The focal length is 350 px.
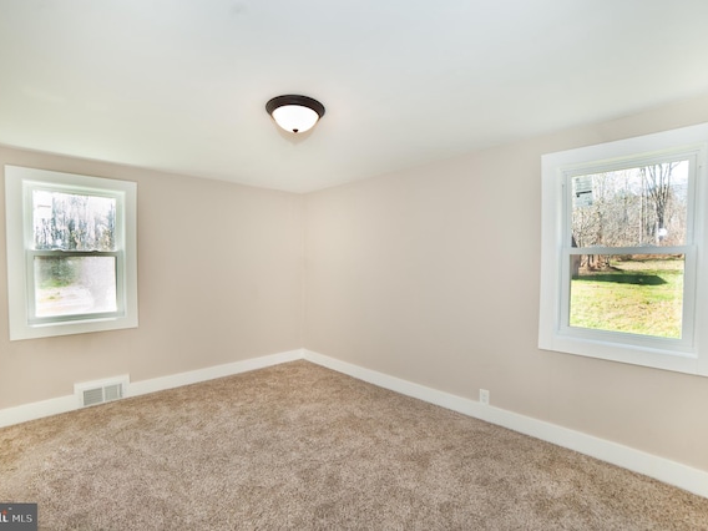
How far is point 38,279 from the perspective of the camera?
10.2 feet

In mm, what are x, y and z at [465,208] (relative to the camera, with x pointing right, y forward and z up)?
(1015, 3205, 517)

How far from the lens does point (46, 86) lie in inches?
75.9

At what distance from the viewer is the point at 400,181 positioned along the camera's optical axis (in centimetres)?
371

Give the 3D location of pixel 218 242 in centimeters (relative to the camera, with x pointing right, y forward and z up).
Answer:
(-162, 418, 28)

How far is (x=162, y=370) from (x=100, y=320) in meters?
0.82

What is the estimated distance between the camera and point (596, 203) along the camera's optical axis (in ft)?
8.56

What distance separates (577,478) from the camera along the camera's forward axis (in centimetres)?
225

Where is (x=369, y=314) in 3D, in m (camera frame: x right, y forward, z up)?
(0.18, 4.09, -0.57)

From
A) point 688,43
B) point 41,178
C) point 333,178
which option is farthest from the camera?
point 333,178

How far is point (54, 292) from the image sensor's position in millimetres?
3204

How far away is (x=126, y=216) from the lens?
3.52 m

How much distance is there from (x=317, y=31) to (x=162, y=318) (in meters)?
3.36

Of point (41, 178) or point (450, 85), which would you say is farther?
point (41, 178)

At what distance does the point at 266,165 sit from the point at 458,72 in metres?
2.20

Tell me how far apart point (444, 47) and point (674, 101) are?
1.65m

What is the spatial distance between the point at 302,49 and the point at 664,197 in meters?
2.45

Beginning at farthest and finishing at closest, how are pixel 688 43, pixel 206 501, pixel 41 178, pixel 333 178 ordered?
pixel 333 178, pixel 41 178, pixel 206 501, pixel 688 43

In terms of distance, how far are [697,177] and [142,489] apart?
3878 millimetres

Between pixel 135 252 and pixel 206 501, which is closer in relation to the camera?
pixel 206 501

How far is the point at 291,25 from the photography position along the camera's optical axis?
4.77 feet

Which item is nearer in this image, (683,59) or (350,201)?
(683,59)

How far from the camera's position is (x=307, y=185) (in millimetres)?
4408
